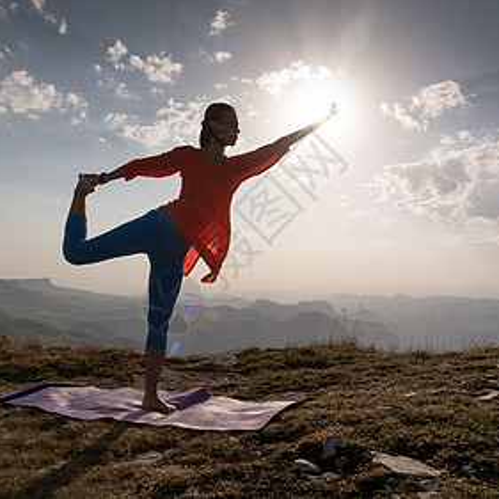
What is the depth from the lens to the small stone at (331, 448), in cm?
307.9
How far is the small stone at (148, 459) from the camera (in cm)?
355.0
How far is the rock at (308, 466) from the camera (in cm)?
285.2
